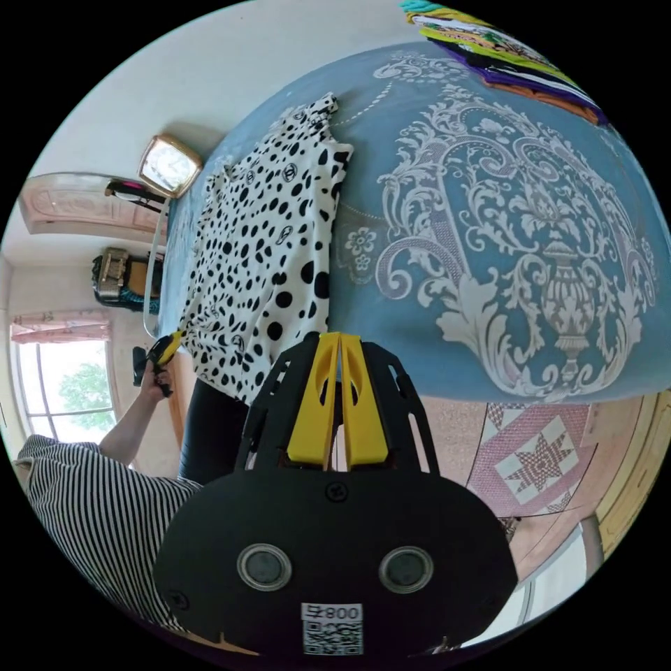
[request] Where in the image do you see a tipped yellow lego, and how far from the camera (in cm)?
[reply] I don't see any tipped yellow lego in this image.
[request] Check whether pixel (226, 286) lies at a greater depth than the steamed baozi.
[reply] There isn't a steamed baozi in this view.
[request] How far does the camera sit from the polka dot vest (cm)?
[reply] 35.3 centimetres
